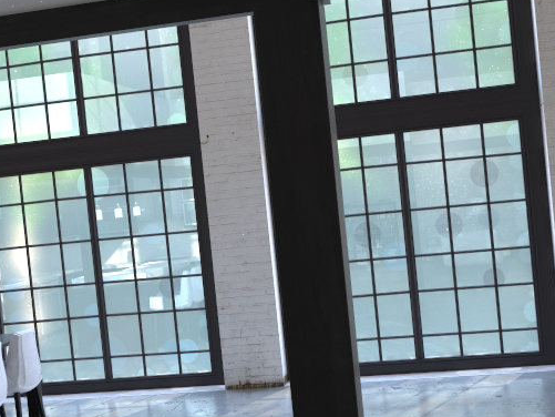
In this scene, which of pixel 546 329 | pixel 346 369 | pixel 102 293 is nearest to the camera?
pixel 346 369

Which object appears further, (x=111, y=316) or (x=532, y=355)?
(x=111, y=316)

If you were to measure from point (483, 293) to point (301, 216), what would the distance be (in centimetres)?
690

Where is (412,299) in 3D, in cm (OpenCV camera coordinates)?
(123, 84, 907)

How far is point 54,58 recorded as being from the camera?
376 inches

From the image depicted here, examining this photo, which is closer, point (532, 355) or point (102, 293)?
point (532, 355)

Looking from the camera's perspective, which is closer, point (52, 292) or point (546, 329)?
point (546, 329)

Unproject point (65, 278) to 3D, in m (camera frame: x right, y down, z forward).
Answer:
(-2.09, 0.70, 9.59)

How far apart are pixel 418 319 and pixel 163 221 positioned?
257 cm

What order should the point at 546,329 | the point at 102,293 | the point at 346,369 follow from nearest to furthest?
1. the point at 346,369
2. the point at 546,329
3. the point at 102,293

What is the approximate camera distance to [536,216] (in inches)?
349

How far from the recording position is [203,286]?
9334 millimetres

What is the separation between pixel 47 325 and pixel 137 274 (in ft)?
3.55

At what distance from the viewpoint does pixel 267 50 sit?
238 centimetres

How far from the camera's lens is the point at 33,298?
965 cm

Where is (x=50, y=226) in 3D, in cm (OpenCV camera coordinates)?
(-225, 18, 961)

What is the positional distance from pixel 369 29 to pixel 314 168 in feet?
22.7

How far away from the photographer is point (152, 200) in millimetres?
9438

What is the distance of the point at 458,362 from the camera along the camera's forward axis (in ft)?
29.5

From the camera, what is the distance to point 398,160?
29.7 ft

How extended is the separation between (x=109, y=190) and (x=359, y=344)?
2.82m

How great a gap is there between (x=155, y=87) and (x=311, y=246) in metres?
7.25

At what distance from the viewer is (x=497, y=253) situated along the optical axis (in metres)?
8.97
